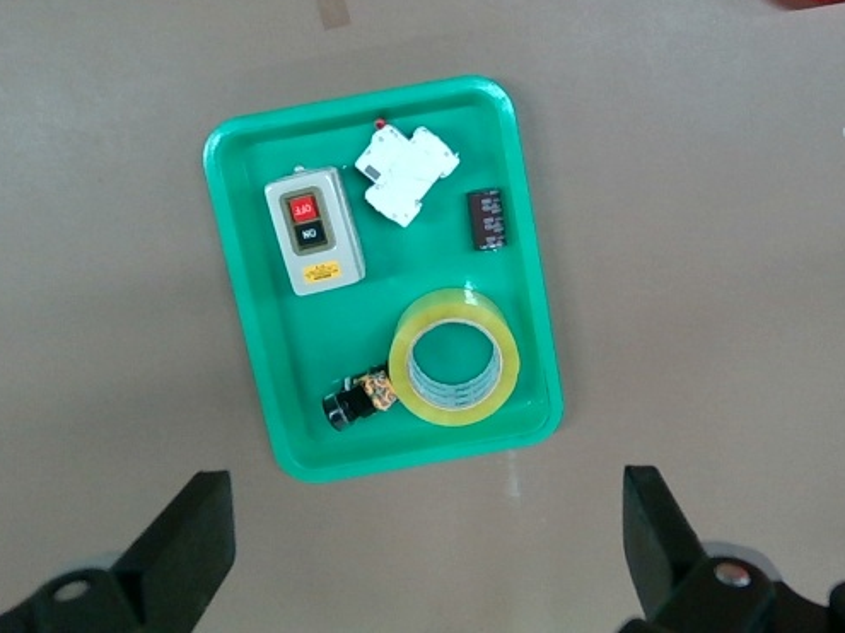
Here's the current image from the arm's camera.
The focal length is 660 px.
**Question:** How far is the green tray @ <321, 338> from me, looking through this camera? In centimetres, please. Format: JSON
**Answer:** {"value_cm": 60.7}

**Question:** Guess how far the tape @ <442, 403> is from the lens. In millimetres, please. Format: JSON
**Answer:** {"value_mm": 575}

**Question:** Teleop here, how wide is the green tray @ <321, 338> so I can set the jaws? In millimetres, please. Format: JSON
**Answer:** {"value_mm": 264}

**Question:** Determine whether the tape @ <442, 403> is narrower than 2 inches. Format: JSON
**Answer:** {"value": false}

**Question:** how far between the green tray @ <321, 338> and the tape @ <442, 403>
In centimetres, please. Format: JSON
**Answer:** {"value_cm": 12.8}

